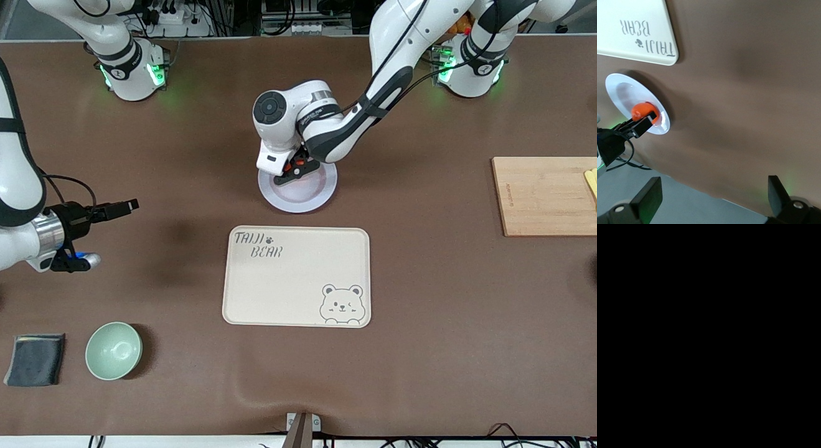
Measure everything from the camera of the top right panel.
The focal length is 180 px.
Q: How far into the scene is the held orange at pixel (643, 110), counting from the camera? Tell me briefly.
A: Maybe 19.7 inches.
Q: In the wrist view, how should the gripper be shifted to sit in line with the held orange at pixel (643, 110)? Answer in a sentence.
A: I'd say 8.6 inches to the left and 1.0 inches up.
